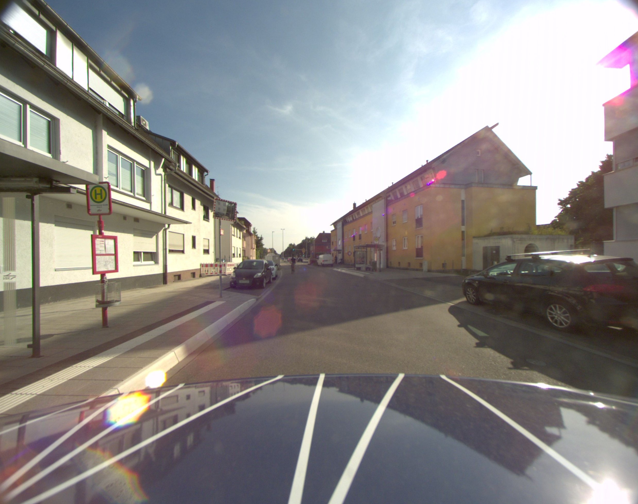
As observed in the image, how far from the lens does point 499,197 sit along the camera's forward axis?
20.5 metres

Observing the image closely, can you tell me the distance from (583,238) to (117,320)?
43.6 metres

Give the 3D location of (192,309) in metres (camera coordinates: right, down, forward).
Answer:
(-3.71, 1.70, 6.94)

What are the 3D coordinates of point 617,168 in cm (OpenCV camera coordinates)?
(1186, -329, 913)

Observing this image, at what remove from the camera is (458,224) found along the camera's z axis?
67.3 ft

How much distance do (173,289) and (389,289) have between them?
10336mm

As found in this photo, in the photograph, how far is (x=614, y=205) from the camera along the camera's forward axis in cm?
901

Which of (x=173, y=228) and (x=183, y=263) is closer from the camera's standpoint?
(x=173, y=228)

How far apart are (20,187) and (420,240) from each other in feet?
75.7

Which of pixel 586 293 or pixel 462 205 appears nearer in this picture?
pixel 586 293

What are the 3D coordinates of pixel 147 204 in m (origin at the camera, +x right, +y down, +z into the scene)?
(-7.84, -2.15, 10.93)

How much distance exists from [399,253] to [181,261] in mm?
20440

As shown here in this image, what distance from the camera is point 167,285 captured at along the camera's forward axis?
513 inches

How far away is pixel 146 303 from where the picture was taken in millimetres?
7746

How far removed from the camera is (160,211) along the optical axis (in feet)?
40.3

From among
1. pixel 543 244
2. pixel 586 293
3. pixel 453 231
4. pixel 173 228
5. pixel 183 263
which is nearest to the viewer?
pixel 586 293

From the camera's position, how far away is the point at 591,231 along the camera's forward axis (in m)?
22.1

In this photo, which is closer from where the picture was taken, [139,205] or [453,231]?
[139,205]

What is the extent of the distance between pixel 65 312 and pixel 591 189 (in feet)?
124

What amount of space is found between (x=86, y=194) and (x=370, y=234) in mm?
31721

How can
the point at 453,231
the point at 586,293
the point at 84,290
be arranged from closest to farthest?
1. the point at 586,293
2. the point at 84,290
3. the point at 453,231

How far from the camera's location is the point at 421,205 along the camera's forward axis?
21498mm

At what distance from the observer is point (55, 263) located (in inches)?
281
